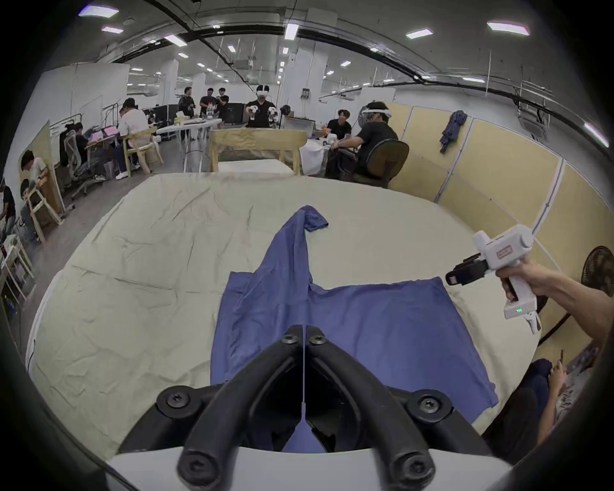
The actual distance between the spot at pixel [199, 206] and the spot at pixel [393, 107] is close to 2.97 m.
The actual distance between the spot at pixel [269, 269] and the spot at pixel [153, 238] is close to 0.34 m.
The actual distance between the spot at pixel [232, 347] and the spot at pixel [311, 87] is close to 6.73 m.
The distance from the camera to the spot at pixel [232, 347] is 0.24 m.
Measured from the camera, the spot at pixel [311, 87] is 4.40 m away.
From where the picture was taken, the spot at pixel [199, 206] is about 0.53 m away.
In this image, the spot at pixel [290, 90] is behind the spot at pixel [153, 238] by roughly 3.99 m.
